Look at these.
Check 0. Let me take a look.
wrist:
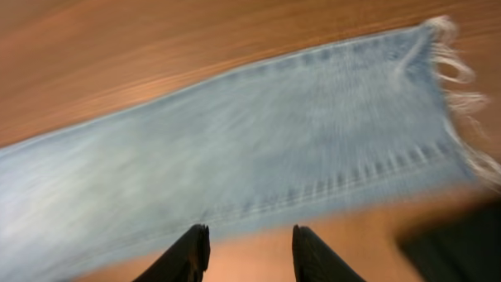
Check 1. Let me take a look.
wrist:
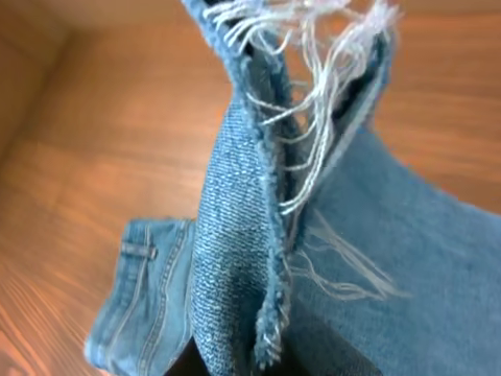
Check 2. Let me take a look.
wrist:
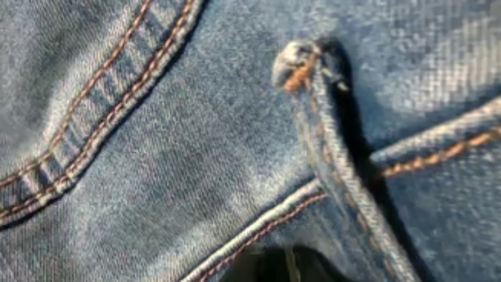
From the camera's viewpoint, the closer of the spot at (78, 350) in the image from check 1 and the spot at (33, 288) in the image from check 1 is the spot at (78, 350) in the image from check 1.
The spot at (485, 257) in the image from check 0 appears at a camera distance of 0.195 m.
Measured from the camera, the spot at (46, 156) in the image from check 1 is 0.634 m away.
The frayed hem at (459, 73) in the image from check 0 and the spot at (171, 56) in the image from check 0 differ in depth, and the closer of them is the frayed hem at (459, 73) in the image from check 0.
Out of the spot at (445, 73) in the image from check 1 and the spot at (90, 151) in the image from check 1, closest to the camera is the spot at (445, 73) in the image from check 1.
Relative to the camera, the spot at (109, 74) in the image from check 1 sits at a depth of 0.626 m.
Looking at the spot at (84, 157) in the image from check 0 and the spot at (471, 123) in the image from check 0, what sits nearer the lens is the spot at (471, 123) in the image from check 0.
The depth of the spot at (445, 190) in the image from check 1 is 0.316 m.
